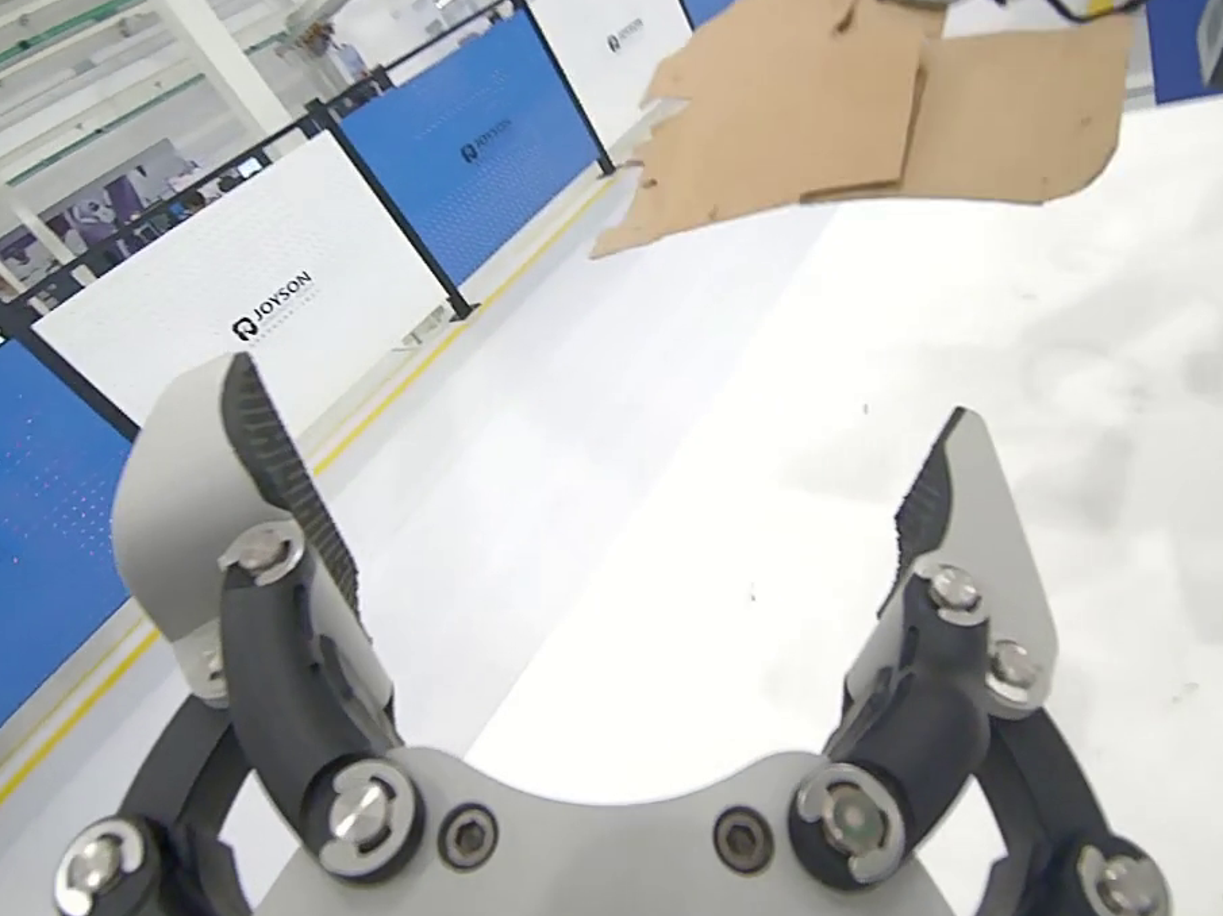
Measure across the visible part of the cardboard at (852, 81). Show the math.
True size: about 18.8 cm
Opposite edges: (685, 102), (1129, 47)
Size in the image = sqrt((1129 - 685)^2 + (102 - 47)^2) = 447 px
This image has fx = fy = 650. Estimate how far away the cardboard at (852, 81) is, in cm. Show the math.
Distance = focal length * true size / size in the image = 650 * 18.8 / 447 = 27.3 cm
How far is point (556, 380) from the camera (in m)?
2.290
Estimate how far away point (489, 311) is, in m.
3.184
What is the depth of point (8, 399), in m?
2.041
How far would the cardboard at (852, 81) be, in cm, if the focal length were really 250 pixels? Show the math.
Distance = focal length * true size / size in the image = 250 * 18.8 / 447 = 10.5 cm
